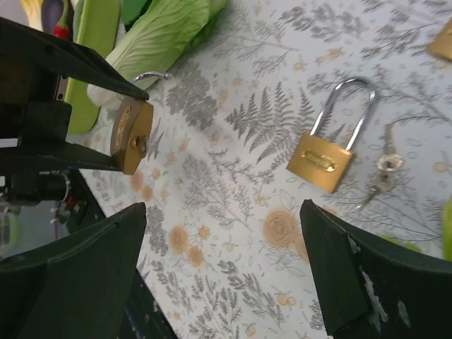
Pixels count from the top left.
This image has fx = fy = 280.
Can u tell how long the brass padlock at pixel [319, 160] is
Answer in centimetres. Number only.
11.6
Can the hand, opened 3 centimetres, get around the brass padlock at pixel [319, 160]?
no
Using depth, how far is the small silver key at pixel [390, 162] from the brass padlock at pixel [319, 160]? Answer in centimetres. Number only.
6.3
